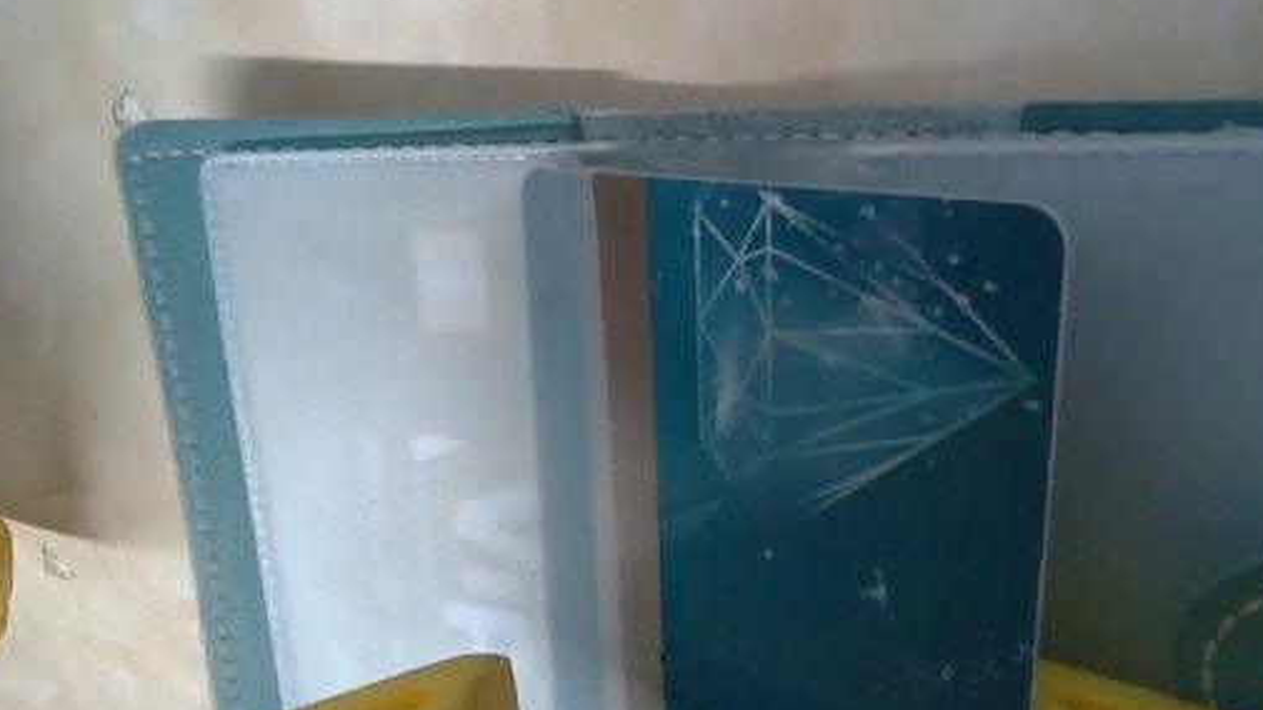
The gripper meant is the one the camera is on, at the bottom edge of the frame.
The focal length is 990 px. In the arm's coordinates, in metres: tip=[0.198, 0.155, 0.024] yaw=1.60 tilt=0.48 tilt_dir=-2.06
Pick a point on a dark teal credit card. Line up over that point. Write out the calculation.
Dark teal credit card: at (866, 546)
Going straight down, the gripper lands at: (744, 702)
Gap right in the image ≈ 0.013 m
Gap up in the image ≈ 0.021 m
Image right, in the arm's axes = (cos(yaw), sin(yaw)) = (cos(1.60), sin(1.60)) = (-0.029, 1.000)
Image up, in the arm's axes = (-sin(yaw), cos(yaw)) = (-1.000, -0.029)
Move = gap right · image right + gap up · image up = 0.013 · (-0.029, 1.000) + 0.021 · (-1.000, -0.029) = (-0.021, 0.012) m
New position = tip + move = (0.198, 0.155) + (-0.021, 0.012) = (0.177, 0.167) m
Length of the move = √((-0.021)² + 0.012²) = 0.024 m
Lined up already (within 0.02 m)? 0.024 ≥ 0.02, so no
